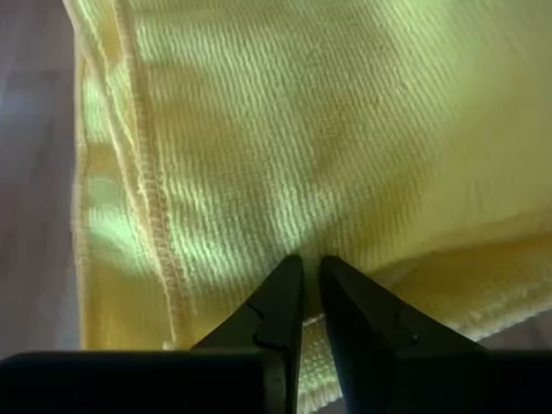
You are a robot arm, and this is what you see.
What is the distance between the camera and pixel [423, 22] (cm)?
Around 12.0cm.
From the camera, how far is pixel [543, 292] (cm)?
Around 9.4cm.
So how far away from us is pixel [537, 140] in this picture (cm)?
Around 10.5cm.
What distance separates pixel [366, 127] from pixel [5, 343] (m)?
Around 0.128m.
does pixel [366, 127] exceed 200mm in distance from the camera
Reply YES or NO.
NO.
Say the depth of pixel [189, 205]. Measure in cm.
Around 11.1cm.
